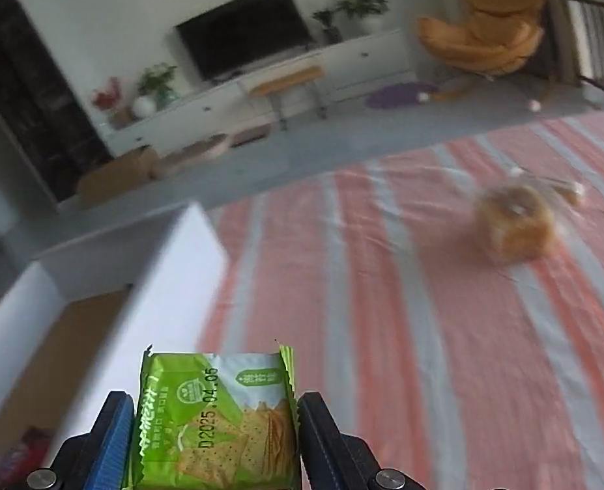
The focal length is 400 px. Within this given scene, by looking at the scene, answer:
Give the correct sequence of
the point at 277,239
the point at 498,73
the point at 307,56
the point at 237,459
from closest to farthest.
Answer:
the point at 237,459 → the point at 277,239 → the point at 498,73 → the point at 307,56

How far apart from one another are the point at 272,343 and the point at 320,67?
96.86 inches

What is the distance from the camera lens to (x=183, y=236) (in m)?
0.470

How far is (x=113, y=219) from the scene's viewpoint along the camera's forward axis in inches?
96.89

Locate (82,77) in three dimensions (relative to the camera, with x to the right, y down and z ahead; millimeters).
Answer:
(-1667, -1427, 2682)

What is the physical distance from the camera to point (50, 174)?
299.1cm

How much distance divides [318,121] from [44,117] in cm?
222.6

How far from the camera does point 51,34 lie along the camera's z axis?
95.92 inches

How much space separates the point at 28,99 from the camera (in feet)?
8.574

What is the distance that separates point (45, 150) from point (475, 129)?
3217 millimetres

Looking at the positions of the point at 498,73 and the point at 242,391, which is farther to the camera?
the point at 498,73

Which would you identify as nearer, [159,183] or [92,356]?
[92,356]

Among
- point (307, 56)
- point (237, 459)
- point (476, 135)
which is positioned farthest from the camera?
point (307, 56)

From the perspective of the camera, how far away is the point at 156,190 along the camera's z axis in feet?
8.420

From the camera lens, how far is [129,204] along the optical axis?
8.407ft

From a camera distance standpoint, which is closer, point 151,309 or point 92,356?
point 151,309

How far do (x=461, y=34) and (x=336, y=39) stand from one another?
975mm

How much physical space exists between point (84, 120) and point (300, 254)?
3.032 meters

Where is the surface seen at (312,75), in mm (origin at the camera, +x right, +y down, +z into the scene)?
(111, -1102, 2446)

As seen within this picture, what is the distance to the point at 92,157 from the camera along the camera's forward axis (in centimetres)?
294.0

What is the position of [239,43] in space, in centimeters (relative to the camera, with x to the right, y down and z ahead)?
(-37.6, -147.8, 263.0)

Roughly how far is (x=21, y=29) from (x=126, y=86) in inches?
41.08

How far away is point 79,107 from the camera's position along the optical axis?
2.714 m
